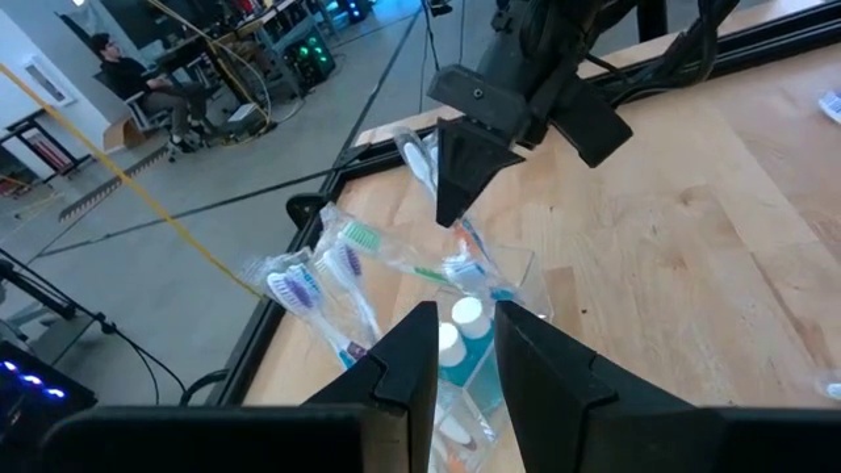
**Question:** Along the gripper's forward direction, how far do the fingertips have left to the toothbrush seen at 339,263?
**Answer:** Approximately 162 millimetres.

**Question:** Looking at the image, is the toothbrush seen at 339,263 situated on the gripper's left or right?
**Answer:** Left.

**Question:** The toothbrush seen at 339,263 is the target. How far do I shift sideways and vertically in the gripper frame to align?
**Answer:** 66 millimetres to the left, 54 millimetres down.

